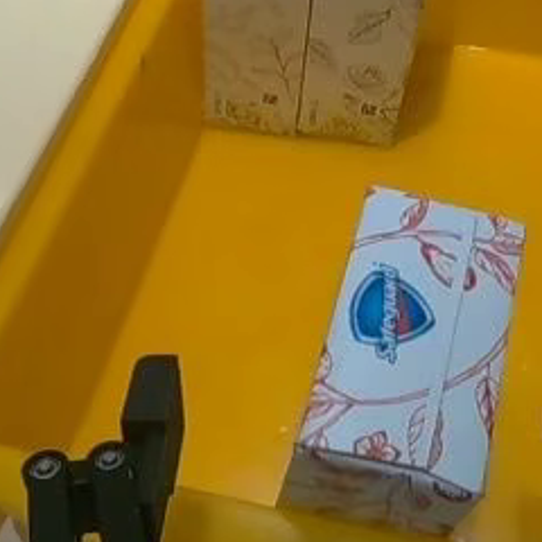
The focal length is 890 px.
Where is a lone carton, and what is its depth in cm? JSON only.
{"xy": [412, 346], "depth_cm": 16.9}
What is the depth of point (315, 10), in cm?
28.4
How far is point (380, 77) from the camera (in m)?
0.302
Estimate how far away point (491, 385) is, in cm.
16.8
